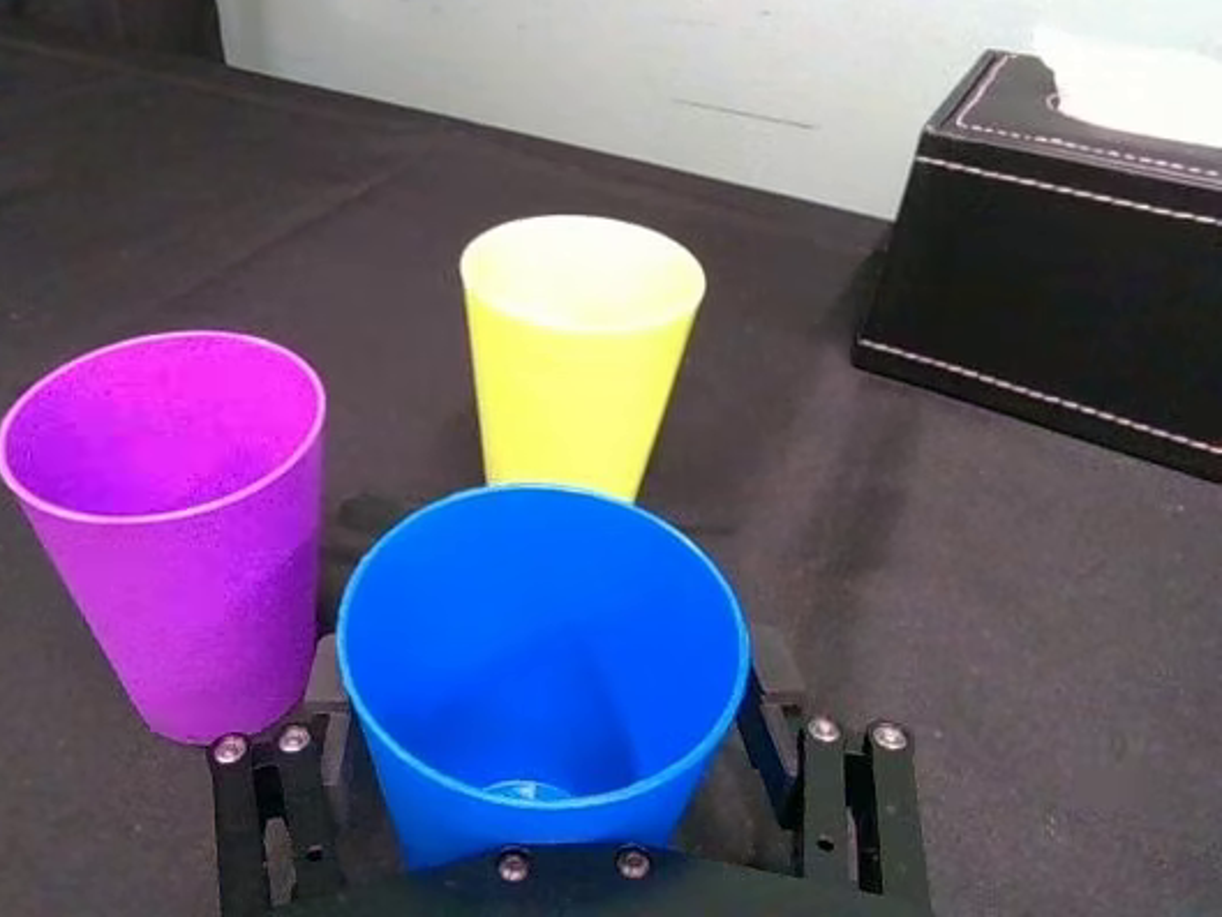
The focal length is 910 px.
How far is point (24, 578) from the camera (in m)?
0.25
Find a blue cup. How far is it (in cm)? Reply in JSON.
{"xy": [541, 696], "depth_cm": 18.7}
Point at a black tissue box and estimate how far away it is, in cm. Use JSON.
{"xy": [1073, 271], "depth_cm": 29.3}
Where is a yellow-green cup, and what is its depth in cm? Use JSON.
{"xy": [580, 352], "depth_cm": 21.6}
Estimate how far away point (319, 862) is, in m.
0.14
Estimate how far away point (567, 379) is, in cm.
22.3
